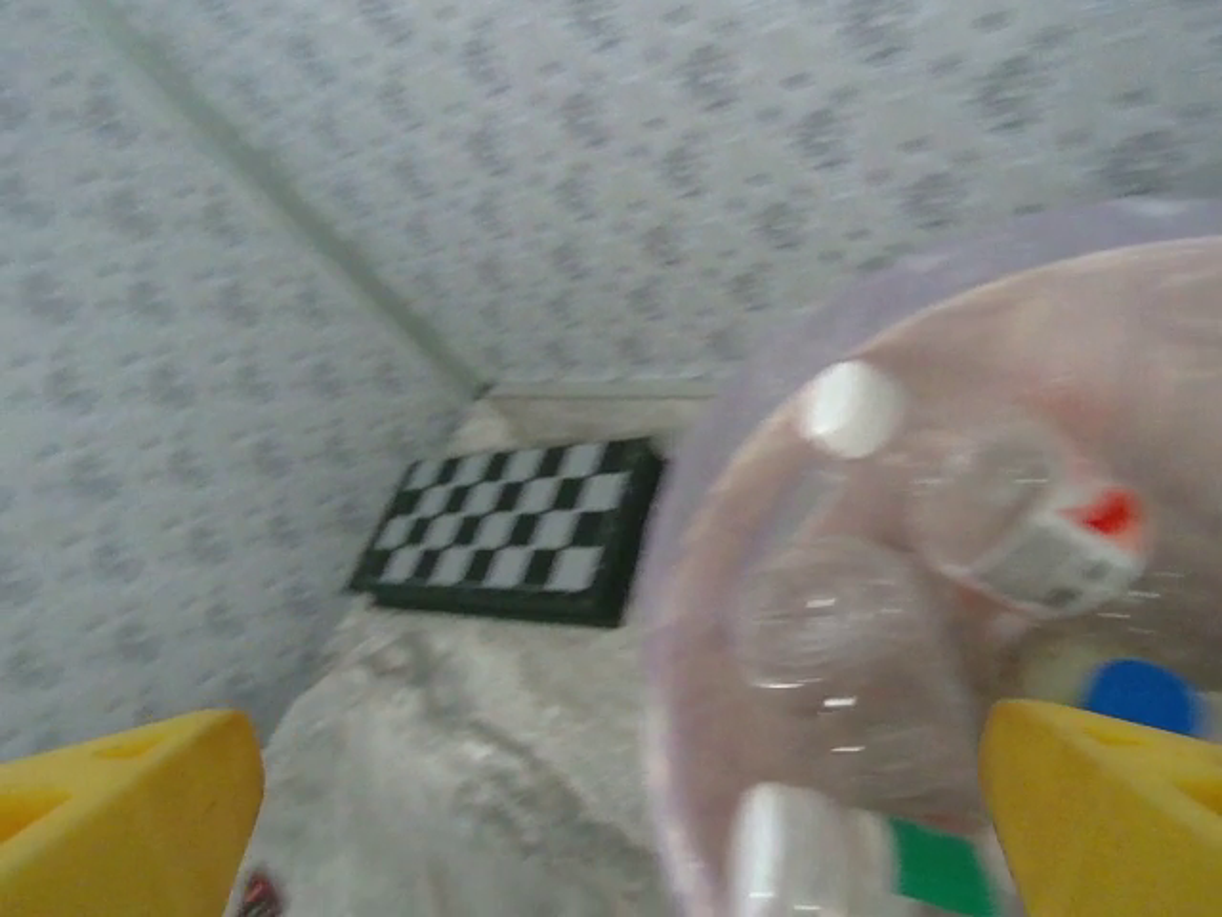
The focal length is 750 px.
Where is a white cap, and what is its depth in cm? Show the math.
Location: (854, 405)
Edges: (808, 384), (893, 434)
Size in pixels = √((893 - 808)² + (434 - 384)²) = 99 px
Physical size ≈ 3.6 cm
Distance = focal length × physical size / size in pixels = 750 × 3.6 / 99 = 27.3 cm
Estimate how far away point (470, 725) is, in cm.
67.1
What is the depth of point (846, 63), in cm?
45.2
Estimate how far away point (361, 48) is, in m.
0.610
